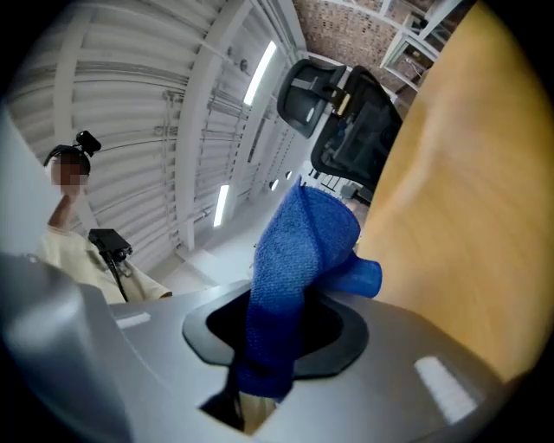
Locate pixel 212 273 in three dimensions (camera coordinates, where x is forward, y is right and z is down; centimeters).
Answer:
(276.3, -155.2, 134.2)

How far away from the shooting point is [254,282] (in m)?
0.07

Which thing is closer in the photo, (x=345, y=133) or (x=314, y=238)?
(x=314, y=238)

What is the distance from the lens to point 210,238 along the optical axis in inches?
139.01

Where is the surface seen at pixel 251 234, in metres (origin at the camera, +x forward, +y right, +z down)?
(4.399, -0.916, 0.608)

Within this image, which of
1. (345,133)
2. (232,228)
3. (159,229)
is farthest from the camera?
(232,228)

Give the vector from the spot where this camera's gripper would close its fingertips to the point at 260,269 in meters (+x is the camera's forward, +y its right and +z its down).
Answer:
(-0.030, -0.004, -0.021)

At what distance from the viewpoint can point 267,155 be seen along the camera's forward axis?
4.73 m

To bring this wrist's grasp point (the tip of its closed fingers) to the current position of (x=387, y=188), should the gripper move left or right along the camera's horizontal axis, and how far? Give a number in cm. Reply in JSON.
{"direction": "right", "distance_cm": 28.0}

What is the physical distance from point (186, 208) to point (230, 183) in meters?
1.85

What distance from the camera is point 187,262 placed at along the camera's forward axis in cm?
269.9

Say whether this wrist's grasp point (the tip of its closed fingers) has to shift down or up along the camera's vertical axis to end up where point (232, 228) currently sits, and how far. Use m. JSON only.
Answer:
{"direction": "down", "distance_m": 0.334}

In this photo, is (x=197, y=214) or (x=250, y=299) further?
(x=197, y=214)

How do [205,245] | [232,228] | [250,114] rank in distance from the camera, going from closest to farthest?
[250,114] → [205,245] → [232,228]

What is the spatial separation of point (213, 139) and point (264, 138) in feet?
5.44

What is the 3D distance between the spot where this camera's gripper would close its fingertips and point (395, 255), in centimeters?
21.4

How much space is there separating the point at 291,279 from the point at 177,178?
255.9 centimetres

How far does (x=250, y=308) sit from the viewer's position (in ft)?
0.24

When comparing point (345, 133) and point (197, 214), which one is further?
point (197, 214)

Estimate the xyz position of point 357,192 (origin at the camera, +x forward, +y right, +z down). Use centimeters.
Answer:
(84.7, 57.2, -17.7)

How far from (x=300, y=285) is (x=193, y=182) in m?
2.49

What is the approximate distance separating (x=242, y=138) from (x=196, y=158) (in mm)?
1708

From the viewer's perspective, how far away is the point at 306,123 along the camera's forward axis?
41.7 cm

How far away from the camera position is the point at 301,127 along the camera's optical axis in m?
0.44

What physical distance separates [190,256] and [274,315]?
3.58 m

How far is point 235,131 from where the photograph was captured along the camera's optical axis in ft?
8.83

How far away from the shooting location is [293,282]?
2.80 inches
